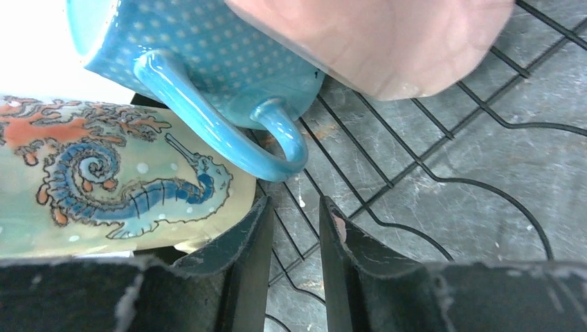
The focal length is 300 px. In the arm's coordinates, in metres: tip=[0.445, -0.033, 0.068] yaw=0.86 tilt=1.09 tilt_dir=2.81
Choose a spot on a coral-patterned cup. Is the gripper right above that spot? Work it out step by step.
Coral-patterned cup: at (117, 185)
Spot straight below the gripper: (342, 201)
Gap right in the image ~ -0.055 m
Gap up in the image ~ 0.009 m
Image right, in the arm's axes = (cos(yaw), sin(yaw)) = (cos(0.86), sin(0.86)) = (0.652, 0.758)
Image up, in the arm's axes = (-sin(yaw), cos(yaw)) = (-0.758, 0.652)
Move = gap right * image right + gap up * image up = -0.055 * (0.652, 0.758) + 0.009 * (-0.758, 0.652) = (-0.043, -0.036) m
Goal = tip + move = (0.445, -0.033) + (-0.043, -0.036) = (0.402, -0.069) m
Distance to move = sqrt((-0.043)**2 + (-0.036)**2) = 0.056 m
Lined up (within 0.02 m)? 0.056 >= 0.02, so no
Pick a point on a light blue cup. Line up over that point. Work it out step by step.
Light blue cup: at (176, 48)
Spot straight below the gripper: (342, 201)
Gap right in the image ~ -0.008 m
Gap up in the image ~ 0.058 m
Image right, in the arm's axes = (cos(yaw), sin(yaw)) = (cos(0.86), sin(0.86)) = (0.652, 0.758)
Image up, in the arm's axes = (-sin(yaw), cos(yaw)) = (-0.758, 0.652)
Move = gap right * image right + gap up * image up = -0.008 * (0.652, 0.758) + 0.058 * (-0.758, 0.652) = (-0.049, 0.032) m
Goal = tip + move = (0.445, -0.033) + (-0.049, 0.032) = (0.396, -0.001) m
Distance to move = sqrt((-0.049)**2 + 0.032**2) = 0.059 m
Lined up before moving (within 0.02 m)? 0.059 >= 0.02, so no
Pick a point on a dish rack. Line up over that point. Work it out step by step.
Dish rack: at (451, 169)
Spot straight below the gripper: (342, 201)
Gap right in the image ~ 0.064 m
Gap up in the image ~ 0.017 m
Image right, in the arm's axes = (cos(yaw), sin(yaw)) = (cos(0.86), sin(0.86)) = (0.652, 0.758)
Image up, in the arm's axes = (-sin(yaw), cos(yaw)) = (-0.758, 0.652)
Move = gap right * image right + gap up * image up = 0.064 * (0.652, 0.758) + 0.017 * (-0.758, 0.652) = (0.029, 0.060) m
Goal = tip + move = (0.445, -0.033) + (0.029, 0.060) = (0.474, 0.027) m
Distance to move = sqrt(0.029**2 + 0.060**2) = 0.067 m
Lined up before moving (within 0.02 m)? 0.067 >= 0.02, so no
